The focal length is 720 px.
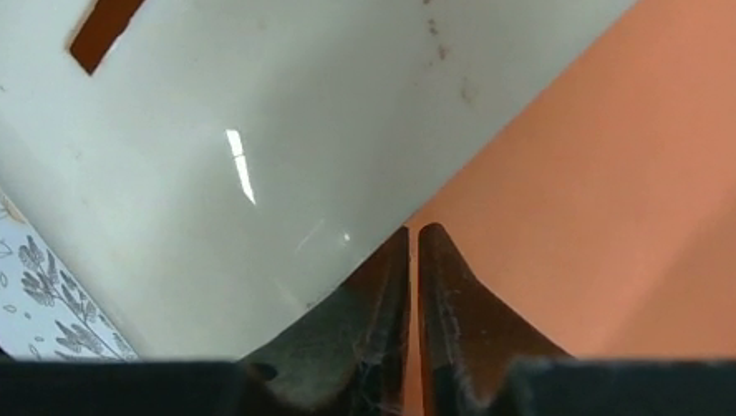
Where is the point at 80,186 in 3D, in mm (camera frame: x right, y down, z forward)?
(-48, -4, 124)

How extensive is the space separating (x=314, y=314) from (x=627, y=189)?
4.16 inches

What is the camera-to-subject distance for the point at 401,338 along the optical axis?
0.097m

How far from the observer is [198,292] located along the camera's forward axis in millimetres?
120

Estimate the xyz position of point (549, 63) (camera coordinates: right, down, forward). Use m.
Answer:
(0.026, -0.021, 0.100)

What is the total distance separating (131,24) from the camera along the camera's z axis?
11.2 centimetres

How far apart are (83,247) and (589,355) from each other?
0.383 feet

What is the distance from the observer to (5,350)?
1.161ft

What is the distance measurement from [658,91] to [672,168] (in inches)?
0.76

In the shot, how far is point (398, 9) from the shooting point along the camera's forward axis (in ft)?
0.335

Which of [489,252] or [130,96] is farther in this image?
[489,252]

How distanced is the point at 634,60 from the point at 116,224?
0.124 meters

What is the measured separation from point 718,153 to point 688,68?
0.022 m

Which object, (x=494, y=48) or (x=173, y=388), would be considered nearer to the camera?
(x=173, y=388)

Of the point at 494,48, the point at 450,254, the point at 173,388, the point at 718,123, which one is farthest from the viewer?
the point at 718,123

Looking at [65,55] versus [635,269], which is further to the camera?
[635,269]

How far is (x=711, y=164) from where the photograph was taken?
17.3 cm

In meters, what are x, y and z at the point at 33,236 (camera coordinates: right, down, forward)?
(-0.160, 0.013, 0.358)

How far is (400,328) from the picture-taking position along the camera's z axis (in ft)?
0.315

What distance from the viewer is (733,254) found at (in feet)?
0.571

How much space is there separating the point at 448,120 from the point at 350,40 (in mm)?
19

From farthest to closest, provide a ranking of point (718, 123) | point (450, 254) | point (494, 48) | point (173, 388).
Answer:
1. point (718, 123)
2. point (450, 254)
3. point (494, 48)
4. point (173, 388)

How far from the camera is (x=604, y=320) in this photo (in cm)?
17.5
